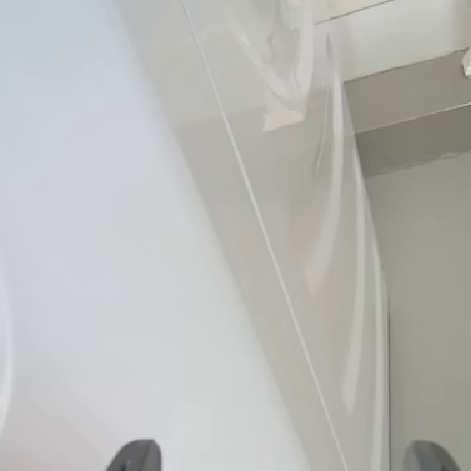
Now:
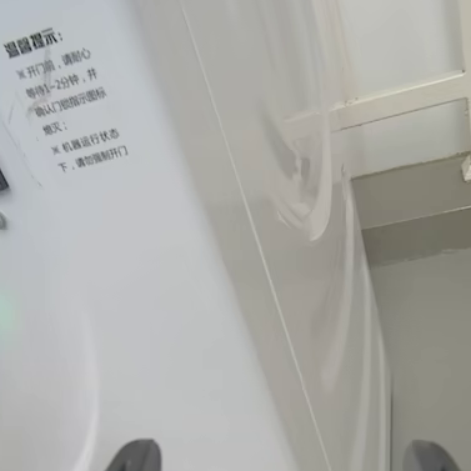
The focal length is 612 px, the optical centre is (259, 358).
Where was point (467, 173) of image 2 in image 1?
[469, 67]
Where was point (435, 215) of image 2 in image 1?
[433, 116]
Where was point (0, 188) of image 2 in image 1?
out of view
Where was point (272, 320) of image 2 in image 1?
[232, 177]
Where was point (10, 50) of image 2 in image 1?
out of view
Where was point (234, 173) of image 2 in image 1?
out of view
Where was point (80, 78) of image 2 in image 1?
out of view
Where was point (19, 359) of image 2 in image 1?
out of view
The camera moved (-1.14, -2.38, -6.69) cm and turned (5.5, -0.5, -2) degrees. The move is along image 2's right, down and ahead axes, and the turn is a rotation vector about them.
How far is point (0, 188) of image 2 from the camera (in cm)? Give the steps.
In image 1: out of view, so can't triangulate
Estimated depth ≈ 24.0 cm
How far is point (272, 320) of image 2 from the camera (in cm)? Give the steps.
In image 1: (232, 177)
Lens distortion: small
Corrected for the turn = (232, 177) rotated by (-5.5, 0.5, 2) degrees = (243, 239)
Parallax in y = 239 − 320 = -81 px
Pixels from centre = 239 − 358 = -119 px
Depth = (focal length × move down − pixels from centre × move ahead) / parallax = (612 × (-2.38) − (-119) × (-6.69)) / (-81) = (-1456.56 − 796.11) / (-81) = -2252.67 / (-81) = 27.8 cm
